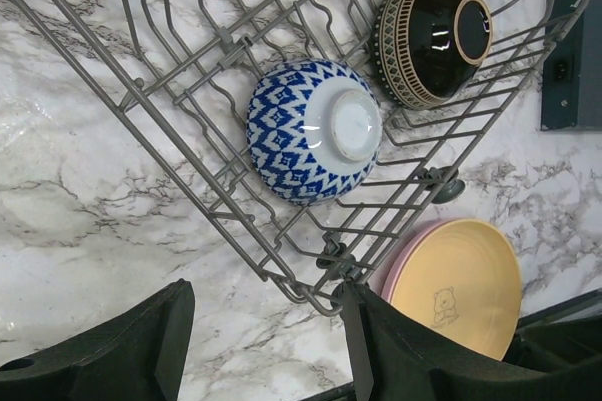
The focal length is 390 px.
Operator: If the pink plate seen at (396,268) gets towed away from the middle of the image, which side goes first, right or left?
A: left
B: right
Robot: B
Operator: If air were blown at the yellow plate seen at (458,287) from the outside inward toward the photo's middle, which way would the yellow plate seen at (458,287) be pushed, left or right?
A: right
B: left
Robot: B
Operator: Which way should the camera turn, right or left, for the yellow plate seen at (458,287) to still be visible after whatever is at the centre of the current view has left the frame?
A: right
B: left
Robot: A
